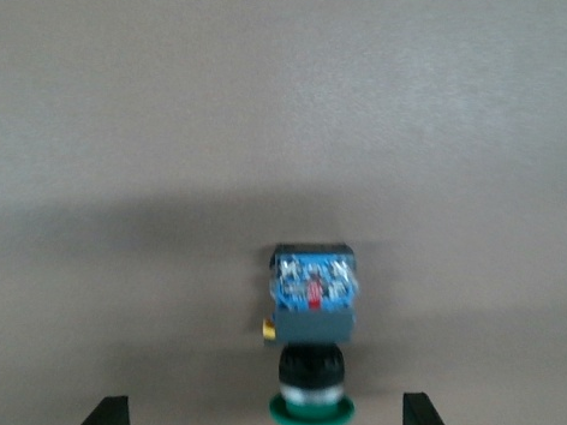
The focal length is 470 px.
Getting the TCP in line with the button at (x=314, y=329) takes 1.8 centimetres to the right and 1.9 centimetres up.
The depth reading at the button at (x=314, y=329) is 18.6 centimetres.
